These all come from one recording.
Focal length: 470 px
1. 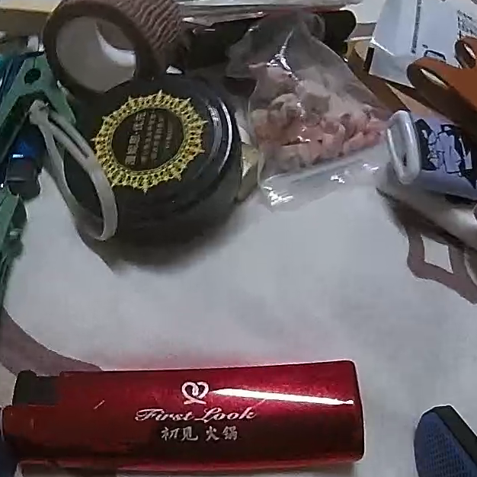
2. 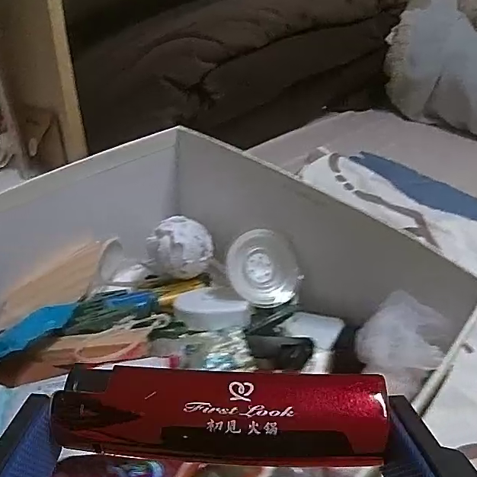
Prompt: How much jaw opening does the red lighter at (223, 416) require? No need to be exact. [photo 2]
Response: Approximately 21 mm.

